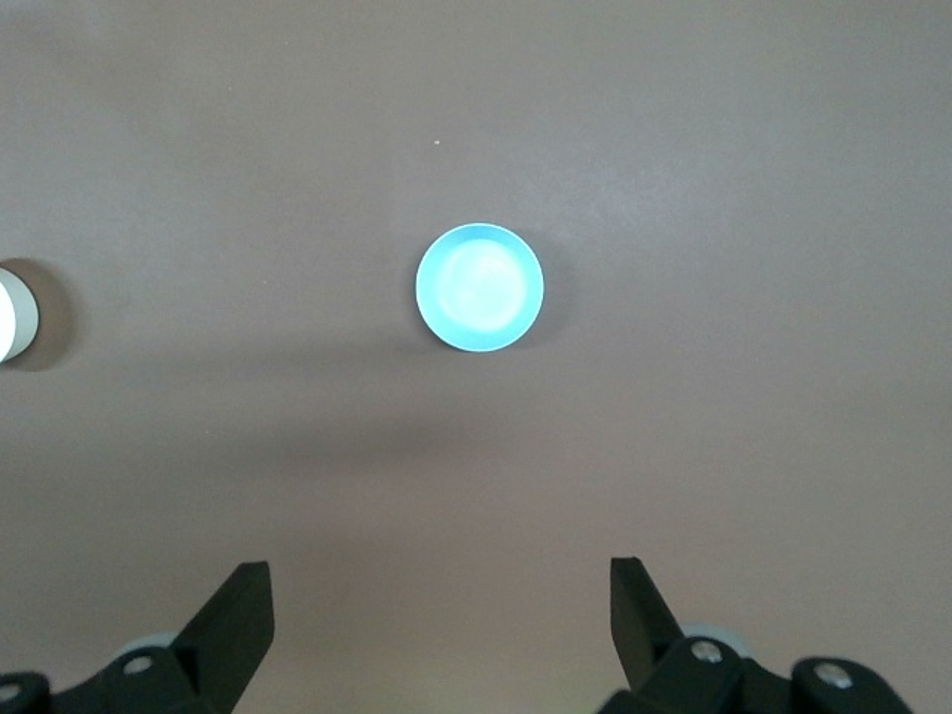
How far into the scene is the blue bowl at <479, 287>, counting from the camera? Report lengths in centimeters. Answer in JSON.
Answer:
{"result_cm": 57.6}
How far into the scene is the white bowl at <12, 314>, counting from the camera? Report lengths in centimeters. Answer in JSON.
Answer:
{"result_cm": 55.4}
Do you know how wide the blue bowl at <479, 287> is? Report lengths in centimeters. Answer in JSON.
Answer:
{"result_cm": 12.2}
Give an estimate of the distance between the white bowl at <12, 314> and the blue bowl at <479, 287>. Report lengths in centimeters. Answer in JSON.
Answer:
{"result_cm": 45.5}
